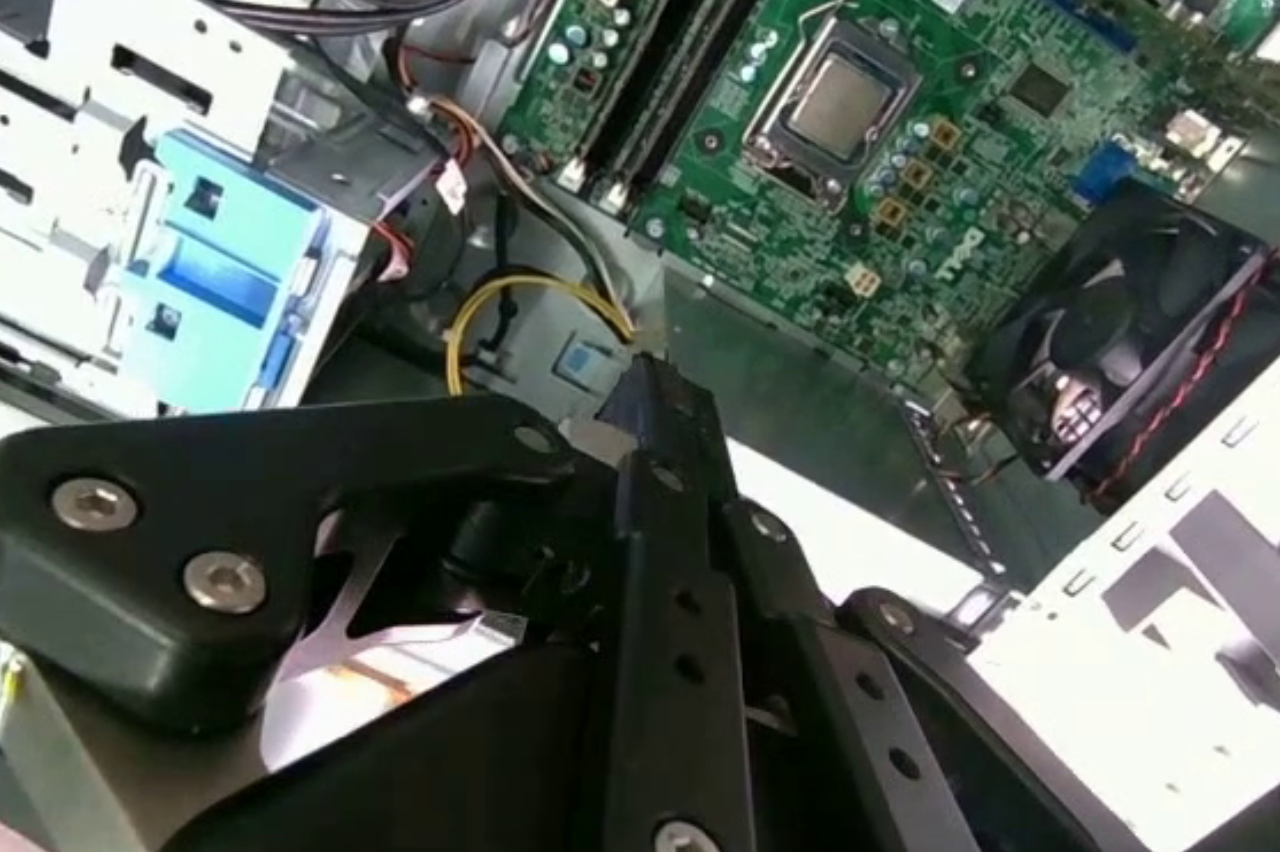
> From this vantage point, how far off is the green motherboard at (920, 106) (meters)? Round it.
I'd say 0.37 meters.
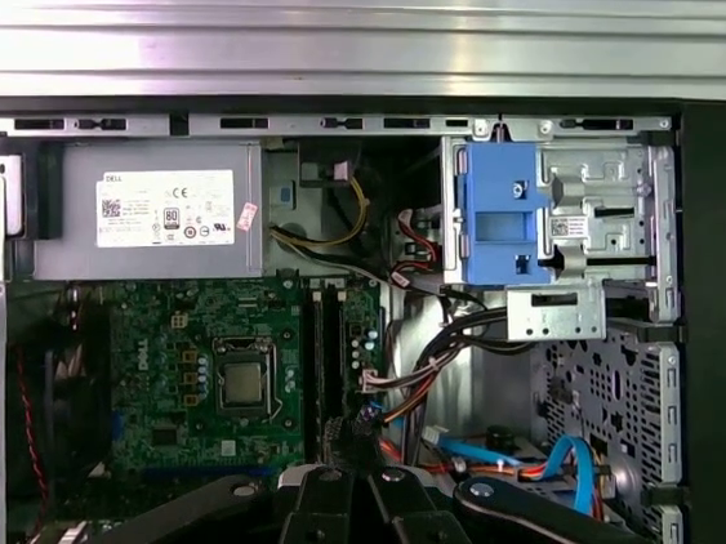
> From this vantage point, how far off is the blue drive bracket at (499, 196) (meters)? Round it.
I'd say 0.29 meters.
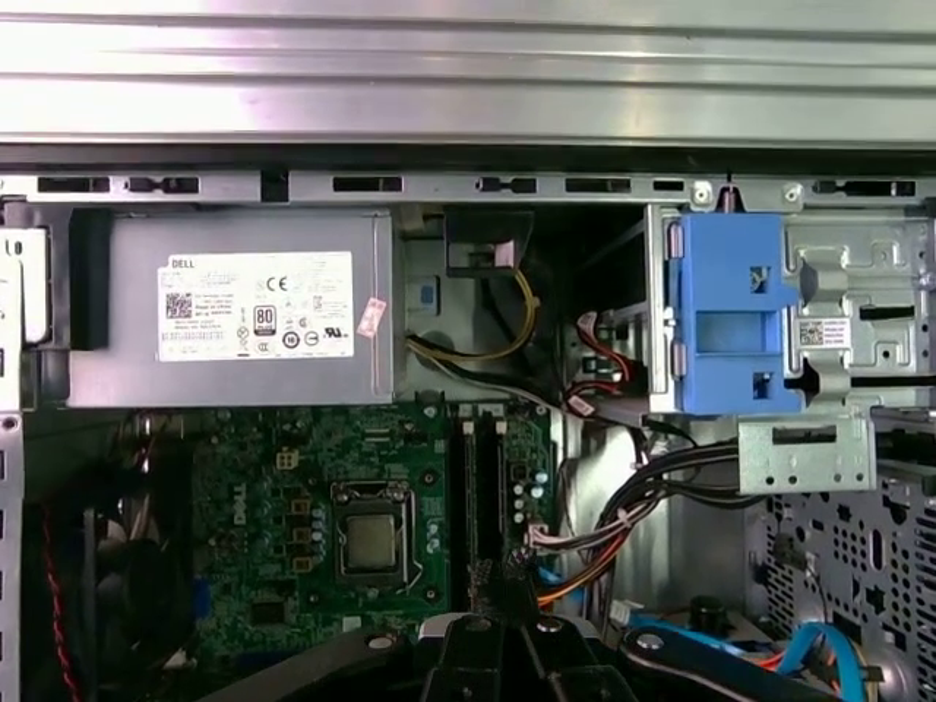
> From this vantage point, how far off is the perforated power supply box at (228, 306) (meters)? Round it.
I'd say 0.23 meters.
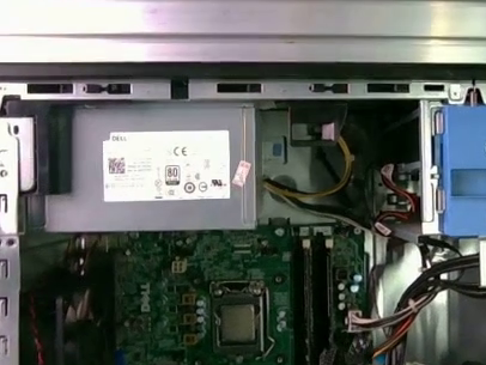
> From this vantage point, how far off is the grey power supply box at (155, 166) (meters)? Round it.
I'd say 0.29 meters.
